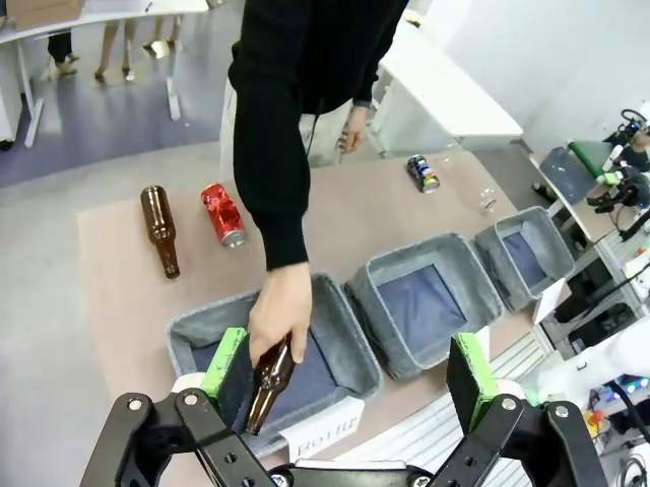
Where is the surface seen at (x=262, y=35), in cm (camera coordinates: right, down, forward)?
(-7.8, -31.4, 46.7)

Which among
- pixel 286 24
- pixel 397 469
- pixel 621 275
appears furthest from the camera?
pixel 621 275

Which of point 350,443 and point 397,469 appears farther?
point 350,443

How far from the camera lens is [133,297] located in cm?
60.6

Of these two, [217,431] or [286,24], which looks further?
[286,24]

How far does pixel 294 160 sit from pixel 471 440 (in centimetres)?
45.7

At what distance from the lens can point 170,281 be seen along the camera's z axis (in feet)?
2.16

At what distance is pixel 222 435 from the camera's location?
8.1cm

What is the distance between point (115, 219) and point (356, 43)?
2.002 feet

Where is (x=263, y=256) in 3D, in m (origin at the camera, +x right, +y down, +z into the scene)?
(-0.112, 0.010, 0.774)

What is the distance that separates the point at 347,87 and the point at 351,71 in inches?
2.23

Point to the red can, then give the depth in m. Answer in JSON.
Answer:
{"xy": [222, 214], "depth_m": 0.725}

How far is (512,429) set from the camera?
3.09 inches

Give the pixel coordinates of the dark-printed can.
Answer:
[423,175]

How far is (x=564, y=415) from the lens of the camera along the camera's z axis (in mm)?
79

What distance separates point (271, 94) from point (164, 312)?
40.9 cm

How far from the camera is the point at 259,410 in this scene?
0.53m

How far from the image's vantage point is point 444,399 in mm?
692

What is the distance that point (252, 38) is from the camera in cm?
47.3
